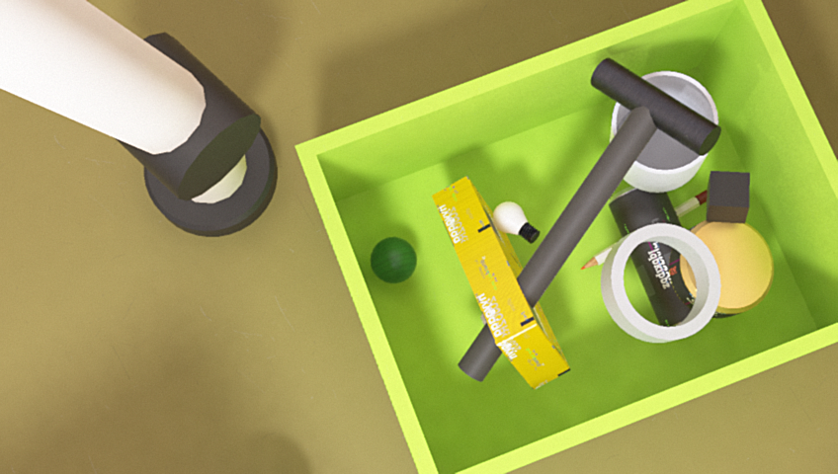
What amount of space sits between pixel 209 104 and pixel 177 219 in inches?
7.98

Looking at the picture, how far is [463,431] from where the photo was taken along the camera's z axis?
109.7cm

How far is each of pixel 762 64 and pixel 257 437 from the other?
546 millimetres

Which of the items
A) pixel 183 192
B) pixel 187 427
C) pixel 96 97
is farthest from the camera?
pixel 187 427

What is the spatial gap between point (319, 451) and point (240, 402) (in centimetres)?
8.5

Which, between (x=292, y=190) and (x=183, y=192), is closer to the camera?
(x=183, y=192)

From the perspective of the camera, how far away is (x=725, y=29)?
3.491 ft

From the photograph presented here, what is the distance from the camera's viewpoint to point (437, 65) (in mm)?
1172

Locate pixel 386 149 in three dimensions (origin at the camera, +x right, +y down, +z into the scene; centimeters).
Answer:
(-2.7, -7.4, 103.9)

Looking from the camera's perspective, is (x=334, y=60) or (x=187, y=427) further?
(x=334, y=60)

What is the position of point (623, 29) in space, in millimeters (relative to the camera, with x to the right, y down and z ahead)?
(167, -170, 999)

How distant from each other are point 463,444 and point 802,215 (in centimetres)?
35.8

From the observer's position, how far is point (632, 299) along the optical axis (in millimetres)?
1121

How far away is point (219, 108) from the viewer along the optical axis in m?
0.933

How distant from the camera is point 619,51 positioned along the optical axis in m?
1.022

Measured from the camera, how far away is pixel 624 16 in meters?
1.182

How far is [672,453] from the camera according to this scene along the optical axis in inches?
43.12
